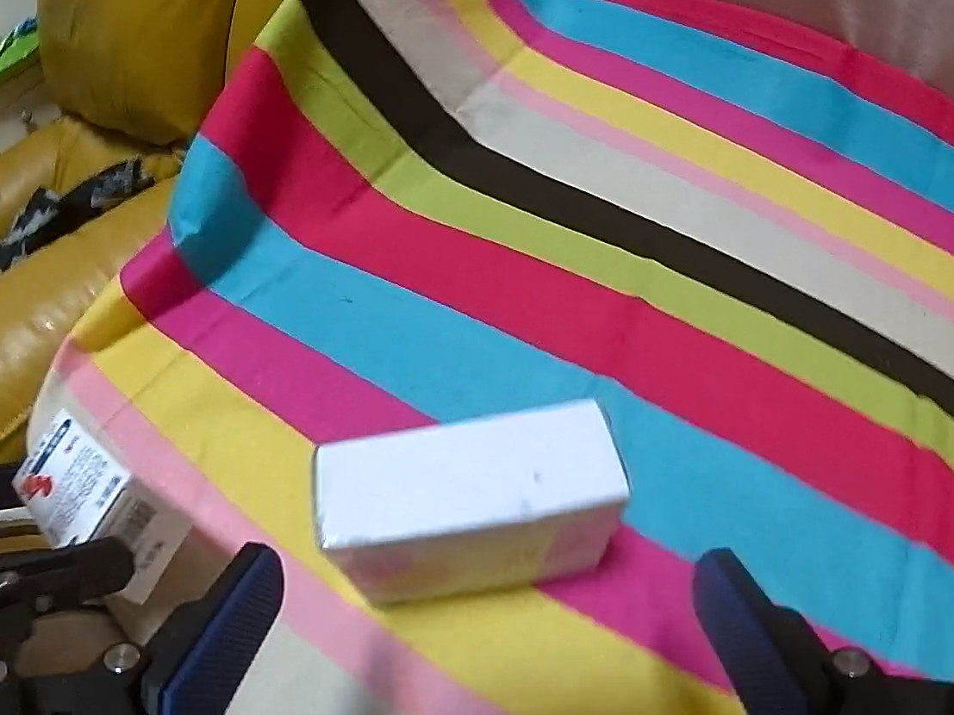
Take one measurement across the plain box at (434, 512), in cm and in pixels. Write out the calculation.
Physical span: about 8.5 cm
Edges: (316, 533), (627, 480)
Span in pixels = sqrt((627 - 316)^2 + (533 - 480)^2) = 315 px
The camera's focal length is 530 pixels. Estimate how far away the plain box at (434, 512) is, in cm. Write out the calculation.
Depth = focal length * physical span / span in pixels = 530 * 8.5 / 315 = 14.3 cm
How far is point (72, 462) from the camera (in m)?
0.144
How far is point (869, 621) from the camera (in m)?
0.168
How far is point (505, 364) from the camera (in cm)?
25.7
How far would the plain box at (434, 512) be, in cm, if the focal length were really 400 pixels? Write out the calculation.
Depth = focal length * physical span / span in pixels = 400 * 8.5 / 315 = 10.8 cm
